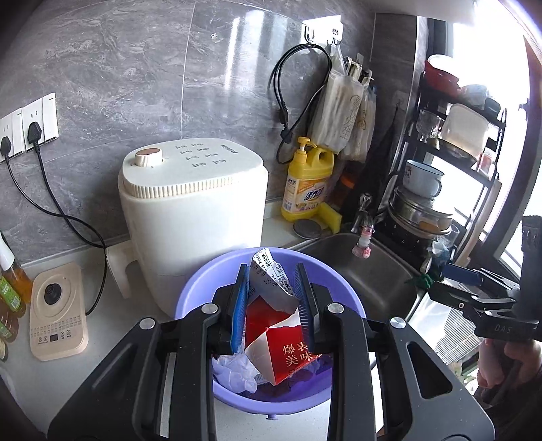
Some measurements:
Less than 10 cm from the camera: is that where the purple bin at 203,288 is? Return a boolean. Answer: false
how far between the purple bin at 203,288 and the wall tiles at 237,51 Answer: approx. 43.2 cm
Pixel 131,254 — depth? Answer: approx. 26.8 cm
